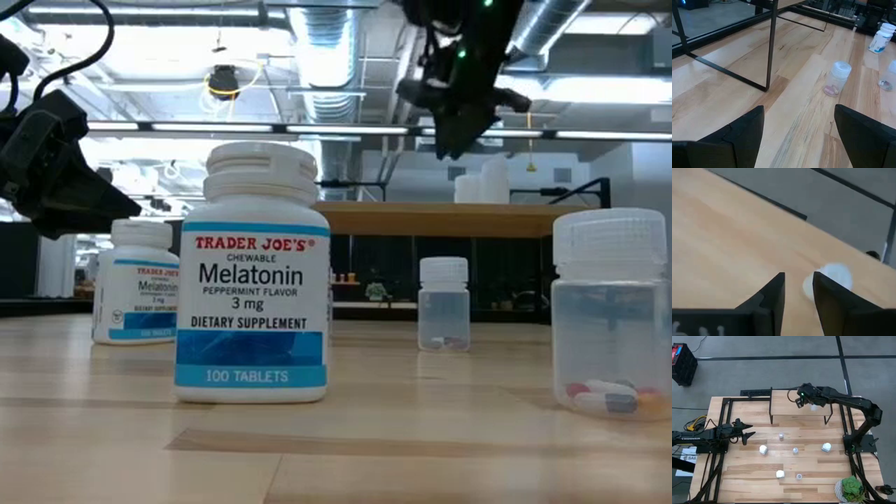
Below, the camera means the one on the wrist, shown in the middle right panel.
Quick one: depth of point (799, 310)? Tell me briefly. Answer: The range from the camera to point (799, 310) is 0.177 meters.
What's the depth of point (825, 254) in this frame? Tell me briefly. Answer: From the viewpoint of this photo, point (825, 254) is 0.208 meters away.
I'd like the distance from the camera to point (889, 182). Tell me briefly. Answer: The range from the camera to point (889, 182) is 1.699 meters.
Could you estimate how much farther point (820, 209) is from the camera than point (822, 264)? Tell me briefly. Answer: Point (820, 209) is farther from the camera than point (822, 264) by 1.111 meters.
